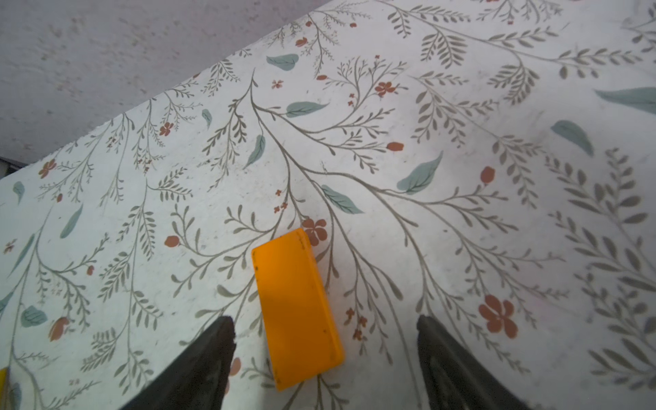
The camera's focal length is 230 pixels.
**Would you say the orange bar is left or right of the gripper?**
Left

